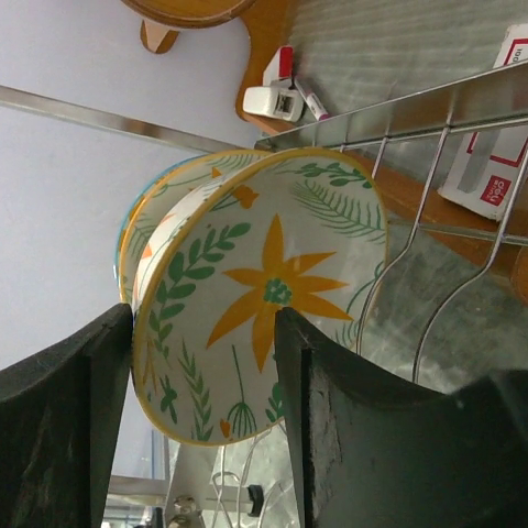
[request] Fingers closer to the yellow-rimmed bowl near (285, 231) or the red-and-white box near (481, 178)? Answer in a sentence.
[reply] Comparing the red-and-white box near (481, 178) with the yellow-rimmed bowl near (285, 231), the fingertips are nearer to the yellow-rimmed bowl.
